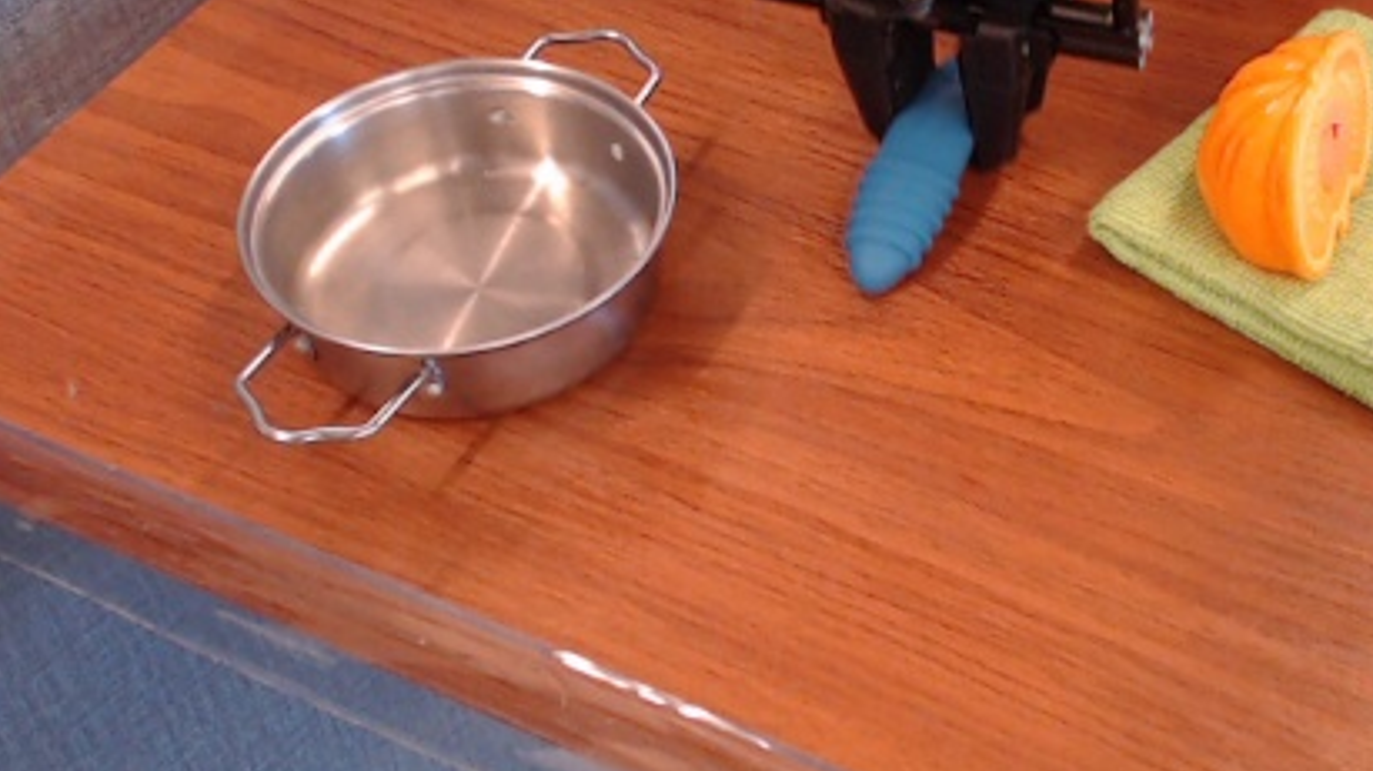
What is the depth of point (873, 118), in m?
0.506
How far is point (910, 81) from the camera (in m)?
0.512
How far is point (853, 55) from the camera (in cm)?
49.0
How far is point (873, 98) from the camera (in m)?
0.500
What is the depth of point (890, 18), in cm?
48.8
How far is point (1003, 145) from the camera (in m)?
0.495
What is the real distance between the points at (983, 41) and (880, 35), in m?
0.028
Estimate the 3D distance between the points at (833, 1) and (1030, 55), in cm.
4.9
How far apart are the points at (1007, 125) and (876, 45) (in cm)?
3.7
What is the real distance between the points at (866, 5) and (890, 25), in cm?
0.7
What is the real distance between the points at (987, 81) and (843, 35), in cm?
3.7
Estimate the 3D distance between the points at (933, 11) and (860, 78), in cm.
2.7
